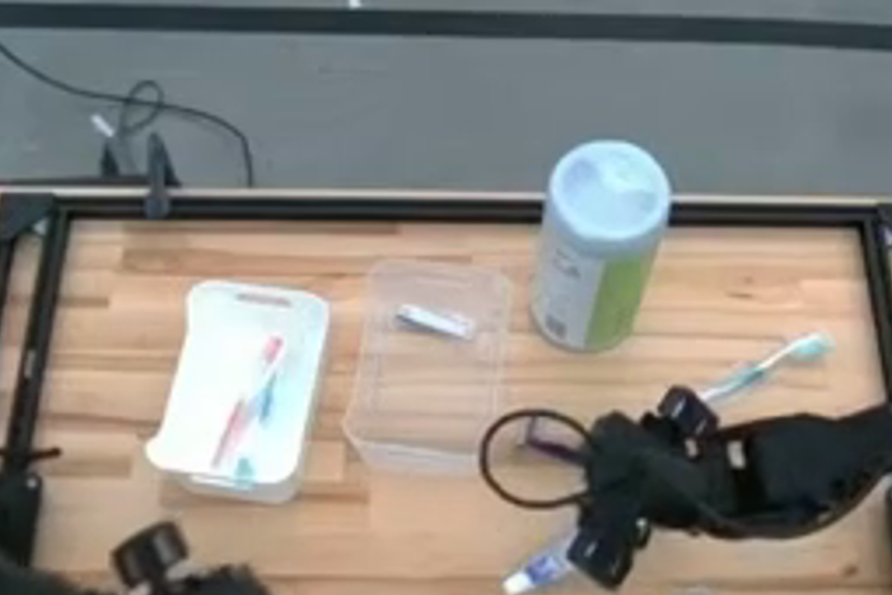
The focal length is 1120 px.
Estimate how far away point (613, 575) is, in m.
0.926
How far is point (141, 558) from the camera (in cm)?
78.7
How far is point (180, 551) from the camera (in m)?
0.786
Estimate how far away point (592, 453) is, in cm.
89.7
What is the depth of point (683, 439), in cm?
96.1
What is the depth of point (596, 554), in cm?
91.8
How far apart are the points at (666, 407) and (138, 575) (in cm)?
45.4
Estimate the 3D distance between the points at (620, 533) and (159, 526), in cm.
38.0
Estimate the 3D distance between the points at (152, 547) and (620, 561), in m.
0.383
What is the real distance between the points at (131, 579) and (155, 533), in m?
0.038
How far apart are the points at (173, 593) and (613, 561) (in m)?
0.359
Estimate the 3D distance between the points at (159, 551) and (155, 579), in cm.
2.0
